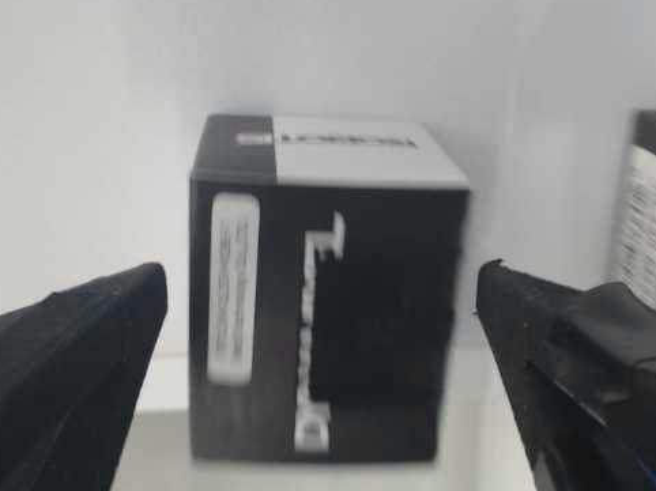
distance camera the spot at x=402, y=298 That's 6.4 in.
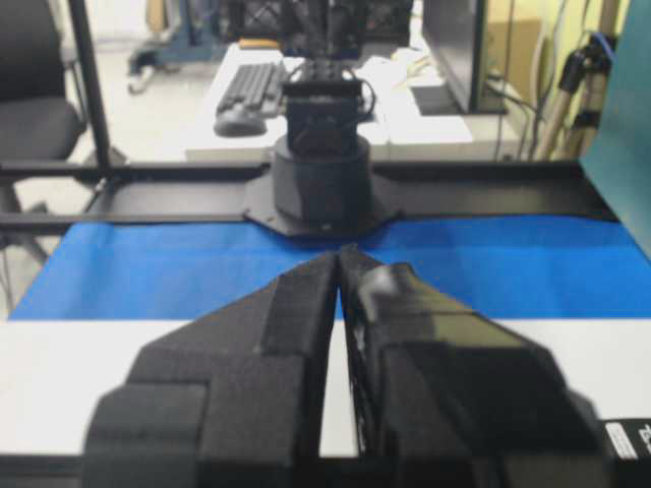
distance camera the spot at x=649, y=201 That's 29.0 in.
